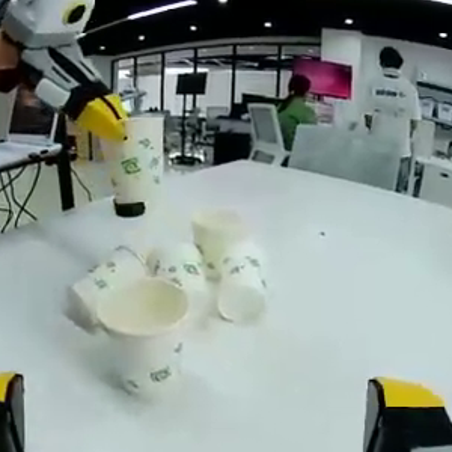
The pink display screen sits 262.6 cm from the camera.
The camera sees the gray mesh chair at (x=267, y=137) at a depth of 226.6 cm.
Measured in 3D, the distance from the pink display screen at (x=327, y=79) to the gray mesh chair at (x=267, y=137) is 112.4 cm.
